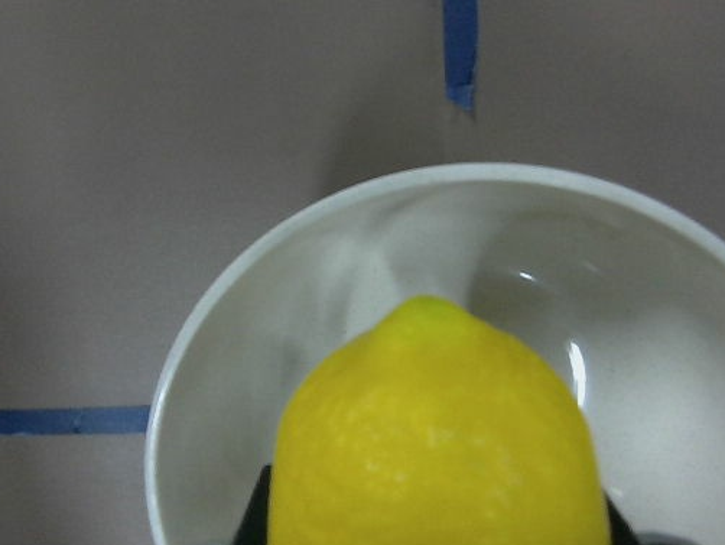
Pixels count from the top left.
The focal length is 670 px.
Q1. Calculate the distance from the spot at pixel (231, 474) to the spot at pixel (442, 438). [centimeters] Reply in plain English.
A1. Around 9.5 cm.

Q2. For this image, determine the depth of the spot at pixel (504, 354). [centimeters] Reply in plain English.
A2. 11.6 cm, roughly.

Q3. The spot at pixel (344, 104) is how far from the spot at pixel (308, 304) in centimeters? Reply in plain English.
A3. Roughly 6.0 cm.

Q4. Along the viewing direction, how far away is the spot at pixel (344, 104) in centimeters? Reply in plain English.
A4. Approximately 19.8 cm.

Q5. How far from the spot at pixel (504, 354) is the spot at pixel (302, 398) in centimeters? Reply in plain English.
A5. approx 3.6 cm

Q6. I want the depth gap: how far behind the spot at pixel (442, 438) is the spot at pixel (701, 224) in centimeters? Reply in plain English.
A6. The spot at pixel (701, 224) is 9.2 cm farther back.

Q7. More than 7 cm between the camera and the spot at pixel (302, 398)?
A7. Yes

